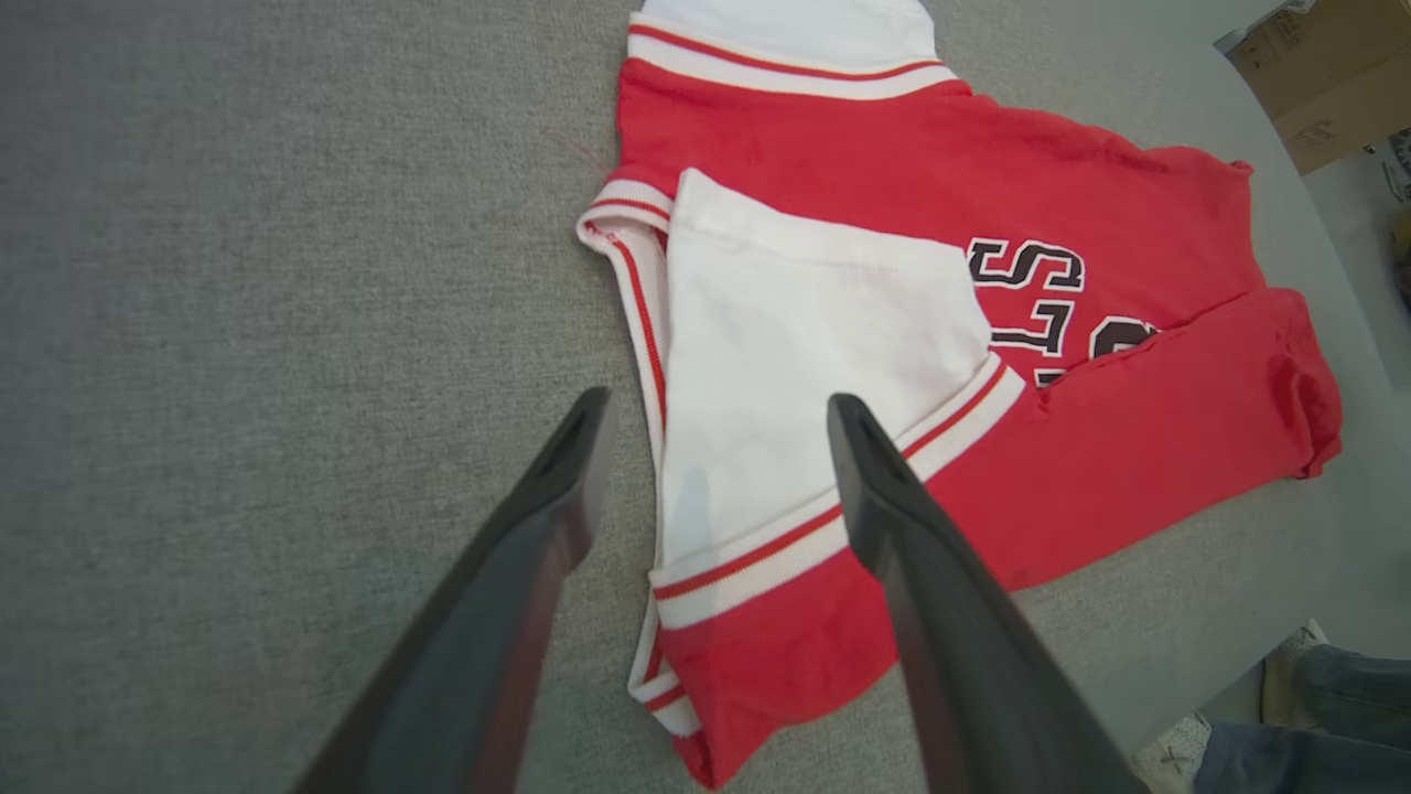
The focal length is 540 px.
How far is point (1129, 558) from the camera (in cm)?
22.0
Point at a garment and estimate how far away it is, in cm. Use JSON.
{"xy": [864, 169], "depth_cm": 20.8}
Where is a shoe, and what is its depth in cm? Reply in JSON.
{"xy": [1281, 707], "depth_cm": 64.4}
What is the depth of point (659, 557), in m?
0.15
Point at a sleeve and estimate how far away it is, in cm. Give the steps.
Location: (1197, 415)
Edge pixels: (1102, 357), (1167, 525)
Apparent span = √((1167 − 1102)² + (525 − 357)²) = 180 px
True span ≈ 8.1 cm
Distance = focal length × true span / apparent span = 540 × 8.1 / 180 = 24.3 cm
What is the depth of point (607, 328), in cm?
15.9
